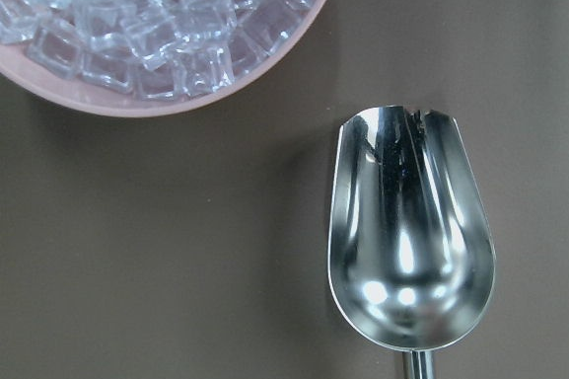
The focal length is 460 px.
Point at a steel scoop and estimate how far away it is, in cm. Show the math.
Position in the image: (410, 243)
Opposite edges: (327, 273), (495, 273)
Size in pixels = 495 - 327 = 168 px
Actual size: about 9.8 cm
Depth = focal length * actual size / size in pixels = 460 * 9.8 / 168 = 26.8 cm
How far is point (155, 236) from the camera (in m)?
0.31
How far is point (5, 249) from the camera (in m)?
0.31
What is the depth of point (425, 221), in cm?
28.1
